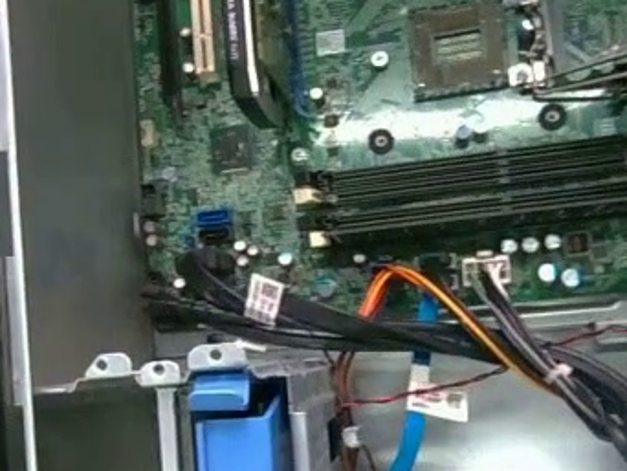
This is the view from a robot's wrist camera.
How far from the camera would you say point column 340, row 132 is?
It's 354 millimeters away.
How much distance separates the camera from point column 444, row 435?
Around 343 millimeters.
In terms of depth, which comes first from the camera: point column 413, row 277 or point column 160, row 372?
The nearer one is point column 160, row 372.
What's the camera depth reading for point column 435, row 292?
The depth is 291 millimeters.
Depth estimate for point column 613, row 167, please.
It's 322 millimeters away.
